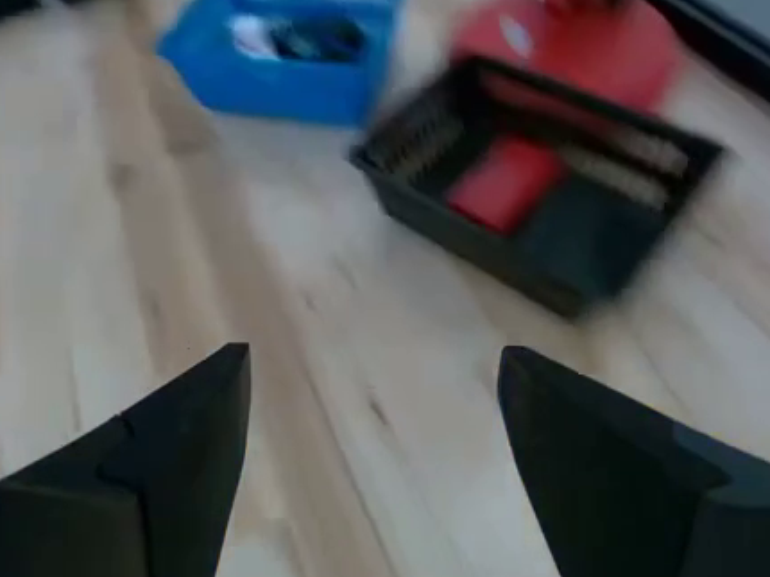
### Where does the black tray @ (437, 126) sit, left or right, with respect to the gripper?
right

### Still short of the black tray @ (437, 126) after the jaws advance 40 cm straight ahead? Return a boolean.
false

